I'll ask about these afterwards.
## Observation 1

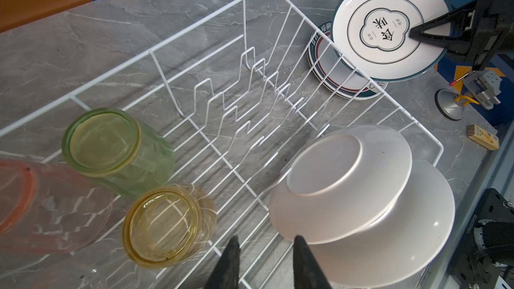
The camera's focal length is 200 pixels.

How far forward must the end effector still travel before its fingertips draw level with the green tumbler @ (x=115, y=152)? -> about 3.8 inches
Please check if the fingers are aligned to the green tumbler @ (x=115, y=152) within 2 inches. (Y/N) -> N
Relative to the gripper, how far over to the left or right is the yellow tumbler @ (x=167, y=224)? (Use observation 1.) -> 3.4 inches left
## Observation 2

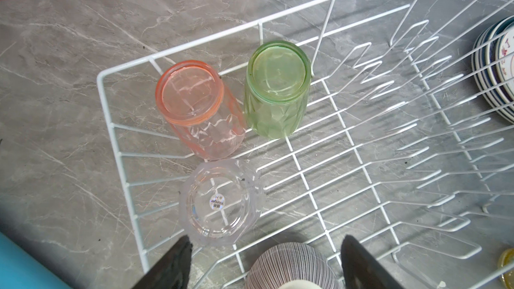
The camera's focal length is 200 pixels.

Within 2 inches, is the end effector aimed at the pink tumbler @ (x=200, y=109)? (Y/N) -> N
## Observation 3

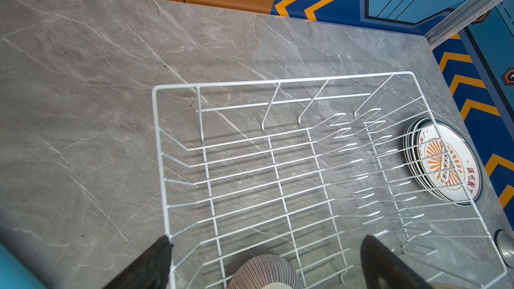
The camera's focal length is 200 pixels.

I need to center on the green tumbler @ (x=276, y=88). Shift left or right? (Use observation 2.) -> right
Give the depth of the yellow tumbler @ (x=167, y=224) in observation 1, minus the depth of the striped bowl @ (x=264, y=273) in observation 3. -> -3.0 inches
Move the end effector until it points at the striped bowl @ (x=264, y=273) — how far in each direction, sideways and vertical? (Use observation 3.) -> 0.1 inches left / 6.8 inches down
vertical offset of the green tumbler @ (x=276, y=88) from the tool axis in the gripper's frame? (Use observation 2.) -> 1.7 inches up
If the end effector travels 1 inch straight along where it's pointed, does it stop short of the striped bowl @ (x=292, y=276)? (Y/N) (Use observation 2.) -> Y
